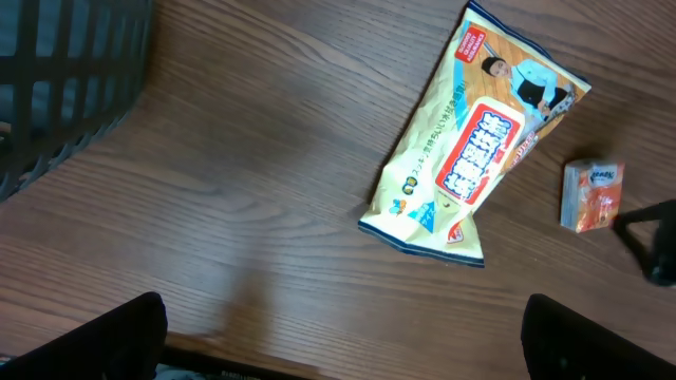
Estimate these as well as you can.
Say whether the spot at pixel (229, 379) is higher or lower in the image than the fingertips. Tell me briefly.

The spot at pixel (229, 379) is lower in the image.

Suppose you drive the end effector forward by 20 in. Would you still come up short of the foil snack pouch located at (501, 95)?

no

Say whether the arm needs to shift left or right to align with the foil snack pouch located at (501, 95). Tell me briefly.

Right, no doubt.

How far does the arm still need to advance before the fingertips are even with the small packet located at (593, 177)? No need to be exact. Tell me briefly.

Roughly 10 in ahead of the tips.

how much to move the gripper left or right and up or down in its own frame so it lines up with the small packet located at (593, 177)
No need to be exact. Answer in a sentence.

Move the gripper 10 in to the right and 3 in down.

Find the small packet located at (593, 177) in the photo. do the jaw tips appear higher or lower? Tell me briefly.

In the photo, the jaw tips appear lower than the small packet located at (593, 177).

